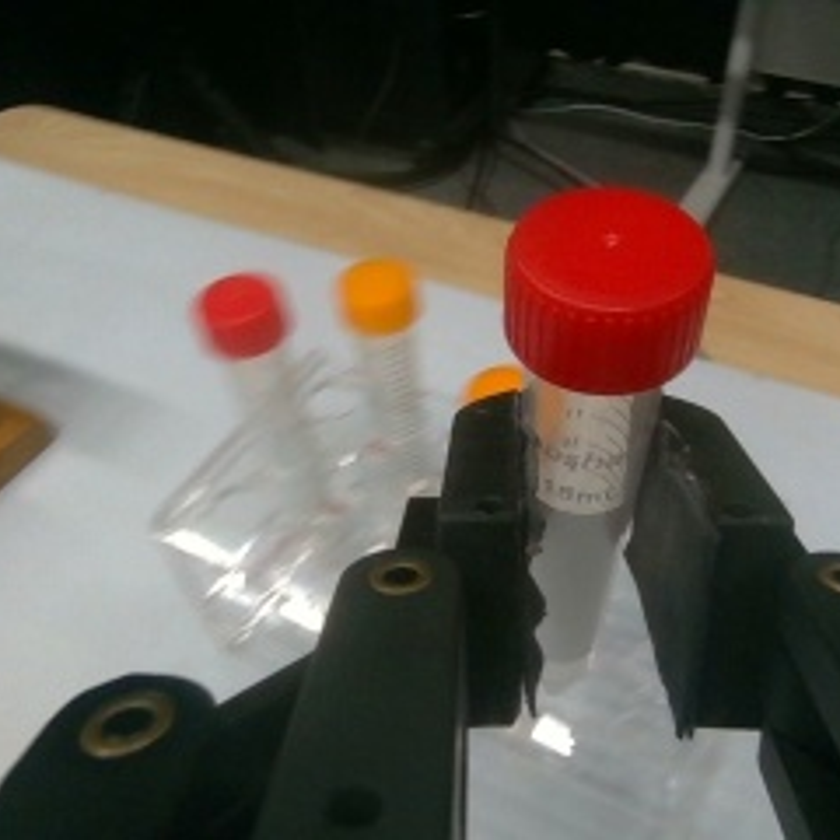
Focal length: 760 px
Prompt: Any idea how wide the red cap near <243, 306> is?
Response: About 1.8 centimetres.

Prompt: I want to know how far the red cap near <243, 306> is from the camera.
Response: About 17.9 centimetres.

